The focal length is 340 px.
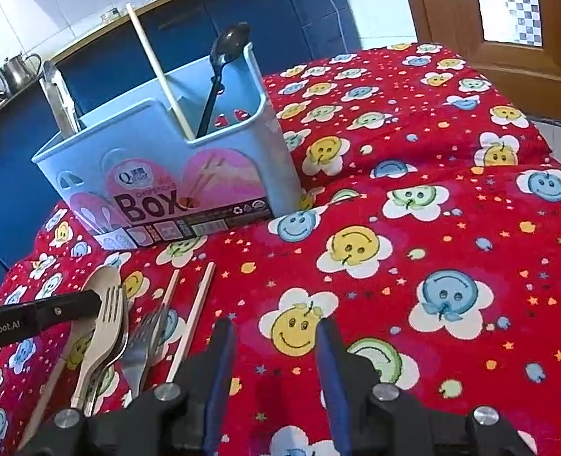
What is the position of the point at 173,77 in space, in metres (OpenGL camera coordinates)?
(-0.079, 0.113, -0.228)

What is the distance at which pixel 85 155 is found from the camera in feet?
0.684

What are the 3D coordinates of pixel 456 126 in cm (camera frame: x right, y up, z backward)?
(14.0, 8.2, -23.8)

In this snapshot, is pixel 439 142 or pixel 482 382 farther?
pixel 439 142

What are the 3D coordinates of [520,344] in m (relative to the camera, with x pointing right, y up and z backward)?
(0.100, -0.047, -0.111)

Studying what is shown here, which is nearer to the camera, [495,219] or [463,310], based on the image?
[463,310]

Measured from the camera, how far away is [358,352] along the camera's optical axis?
138 mm

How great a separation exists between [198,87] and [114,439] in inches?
9.12

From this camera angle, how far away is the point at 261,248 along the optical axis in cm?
21.1

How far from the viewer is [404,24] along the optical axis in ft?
4.071

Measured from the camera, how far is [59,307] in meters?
0.187

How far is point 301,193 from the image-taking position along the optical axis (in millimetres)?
266

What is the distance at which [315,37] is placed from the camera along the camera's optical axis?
3.973 feet

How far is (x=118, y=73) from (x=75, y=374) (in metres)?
0.775

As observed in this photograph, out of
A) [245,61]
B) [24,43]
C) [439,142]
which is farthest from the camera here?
[24,43]

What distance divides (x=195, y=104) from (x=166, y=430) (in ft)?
0.751

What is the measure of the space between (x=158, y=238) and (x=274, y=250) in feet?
0.348

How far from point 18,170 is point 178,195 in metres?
0.658

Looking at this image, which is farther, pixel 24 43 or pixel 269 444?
pixel 24 43

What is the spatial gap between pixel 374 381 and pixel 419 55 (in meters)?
0.427

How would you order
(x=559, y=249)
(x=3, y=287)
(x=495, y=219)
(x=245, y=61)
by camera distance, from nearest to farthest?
(x=559, y=249), (x=495, y=219), (x=245, y=61), (x=3, y=287)

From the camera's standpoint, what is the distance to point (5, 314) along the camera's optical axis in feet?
0.423

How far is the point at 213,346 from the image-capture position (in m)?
0.101
